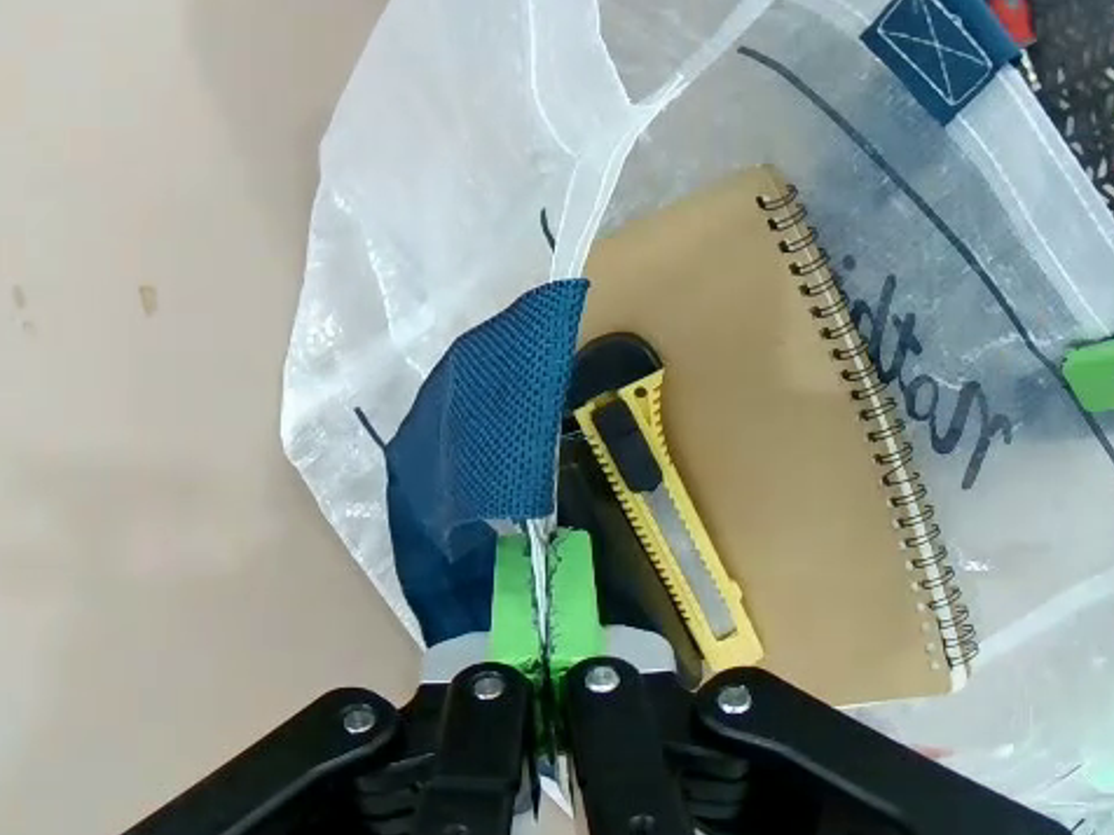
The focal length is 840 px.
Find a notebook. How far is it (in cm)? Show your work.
Position in the image: (787, 443)
Edge pixels: (696, 500), (896, 407)
Apparent size = √((896 - 696)² + (500 - 407)²) = 221 px
Real size ≈ 6.2 cm
Depth = focal length · real size / apparent size = 840 · 6.2 / 221 = 23.6 cm
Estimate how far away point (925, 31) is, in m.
0.162
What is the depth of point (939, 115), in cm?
17.3
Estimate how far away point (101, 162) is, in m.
0.315
